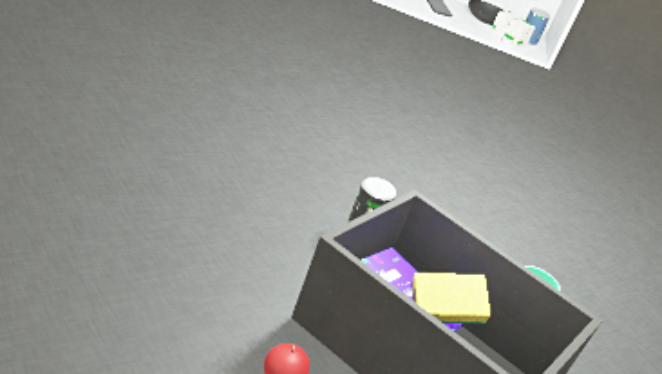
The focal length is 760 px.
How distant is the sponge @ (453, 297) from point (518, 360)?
8.4 inches
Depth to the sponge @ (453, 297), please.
44.8 inches
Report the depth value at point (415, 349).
41.8 inches
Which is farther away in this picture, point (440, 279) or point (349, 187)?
Point (349, 187)
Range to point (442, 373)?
41.0 inches
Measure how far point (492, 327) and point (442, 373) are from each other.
10.1 inches
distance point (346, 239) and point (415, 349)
8.2 inches
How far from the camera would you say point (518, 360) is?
49.3 inches
